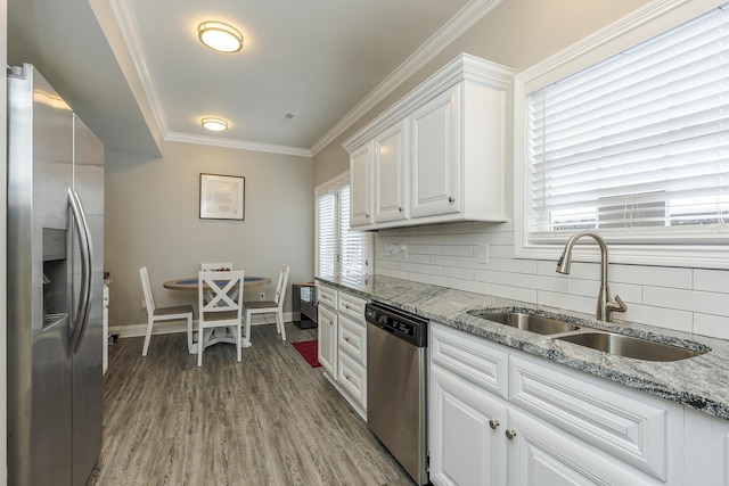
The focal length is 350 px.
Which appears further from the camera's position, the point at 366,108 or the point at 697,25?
the point at 366,108

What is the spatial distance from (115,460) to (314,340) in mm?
2459

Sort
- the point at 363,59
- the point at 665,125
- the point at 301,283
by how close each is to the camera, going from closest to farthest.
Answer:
the point at 665,125
the point at 363,59
the point at 301,283

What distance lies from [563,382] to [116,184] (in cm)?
519

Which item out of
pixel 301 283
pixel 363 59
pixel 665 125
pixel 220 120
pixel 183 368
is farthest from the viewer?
pixel 301 283

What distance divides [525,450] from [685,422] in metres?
0.51

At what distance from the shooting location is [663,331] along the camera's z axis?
1239mm

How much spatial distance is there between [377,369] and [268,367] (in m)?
1.76

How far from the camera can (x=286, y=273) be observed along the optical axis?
423 cm

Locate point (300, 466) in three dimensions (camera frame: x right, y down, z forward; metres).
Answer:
(-0.35, 1.23, 1.90)

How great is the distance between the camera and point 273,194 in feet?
17.2

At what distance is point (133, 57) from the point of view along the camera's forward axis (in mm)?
2598

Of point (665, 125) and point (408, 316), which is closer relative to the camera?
point (665, 125)

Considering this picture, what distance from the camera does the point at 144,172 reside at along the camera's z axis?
455 centimetres

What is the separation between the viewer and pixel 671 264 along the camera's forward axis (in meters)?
1.27

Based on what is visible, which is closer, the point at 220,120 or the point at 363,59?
the point at 363,59

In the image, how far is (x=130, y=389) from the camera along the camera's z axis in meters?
2.83

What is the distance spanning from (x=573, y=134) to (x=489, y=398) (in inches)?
50.2

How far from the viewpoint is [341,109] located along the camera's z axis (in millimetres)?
3850

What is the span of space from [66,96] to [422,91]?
2820 millimetres

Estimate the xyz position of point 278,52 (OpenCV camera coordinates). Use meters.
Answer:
(-0.67, -1.48, 2.70)

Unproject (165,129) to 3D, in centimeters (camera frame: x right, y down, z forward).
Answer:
(-253, -145, 441)

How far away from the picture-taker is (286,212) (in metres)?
5.32
